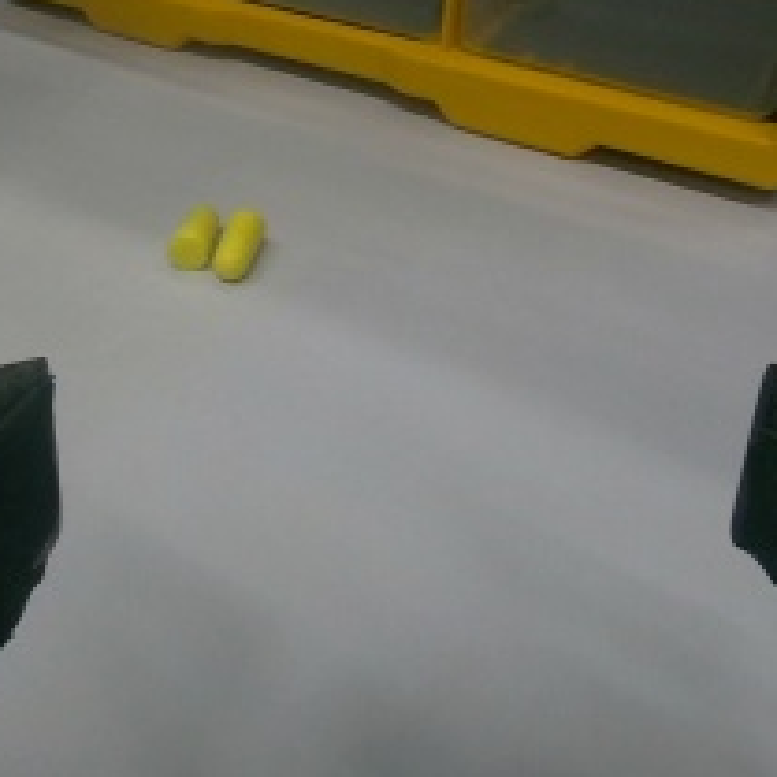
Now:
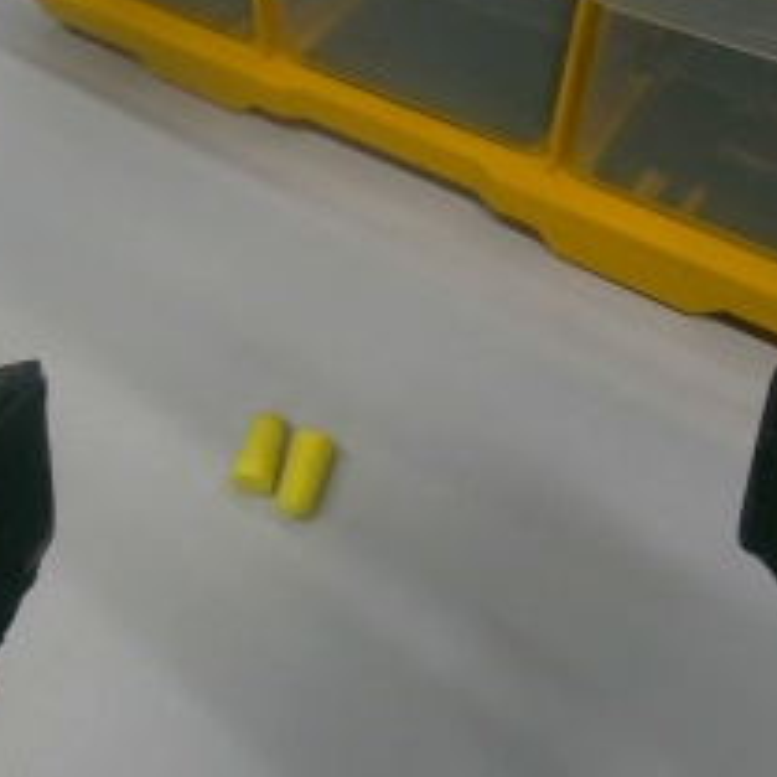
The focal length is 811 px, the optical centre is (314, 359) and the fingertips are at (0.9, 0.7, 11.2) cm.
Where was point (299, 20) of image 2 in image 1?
out of view
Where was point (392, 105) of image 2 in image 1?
[308, 19]
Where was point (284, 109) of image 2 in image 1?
[215, 37]
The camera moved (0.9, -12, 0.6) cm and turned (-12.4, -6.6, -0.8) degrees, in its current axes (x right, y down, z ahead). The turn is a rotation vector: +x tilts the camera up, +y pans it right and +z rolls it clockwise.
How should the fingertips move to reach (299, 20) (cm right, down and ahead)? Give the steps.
In image 1: out of view, so can't triangulate
Estimated depth ≈ 29.0 cm
Right of the camera = (x - centre x) · depth / focal length = (299 - 314) · 29.0 / 811 = -0.5 cm
Down from the camera = (y - centre y) · depth / focal length = (20 - 359) · 29.0 / 811 = -12.1 cm
Offset = (right, down, depth) - fingertips = (-0.5, -12.1, 29.0) - (0.9, 0.7, 11.2) = (-1.4, -12.8, 17.8) cm
Between the fingers? no
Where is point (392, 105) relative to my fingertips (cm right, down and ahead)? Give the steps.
In image 1: (308, 19)
Lens distortion: small
Without the rotation = (308, 19) rotated by (12.4, 6.6, 0.8) degrees = (414, -215)
Disparity in y = -215 - 105 = -320 px
Pixels from centre = -215 - 359 = -574 px
Depth = (focal length · move down - pixels from centre · move ahead) / disparity = (811 · (-12) - (-574) · 0.6) / (-320) = (-9732 - (-344.4)) / (-320) = -9387.6 / (-320) = 29.3 cm
Right of the camera = (x - centre x) · depth / focal length = (392 - 314) · 29.3 / 811 = 2.8 cm
Down from the camera = (y - centre y) · depth / focal length = (105 - 359) · 29.3 / 811 = -9.2 cm
Offset = (right, down, depth) - fingertips = (2.8, -9.2, 29.3) - (0.9, 0.7, 11.2) = (1.9, -9.9, 18.1) cm
Between the fingers? no
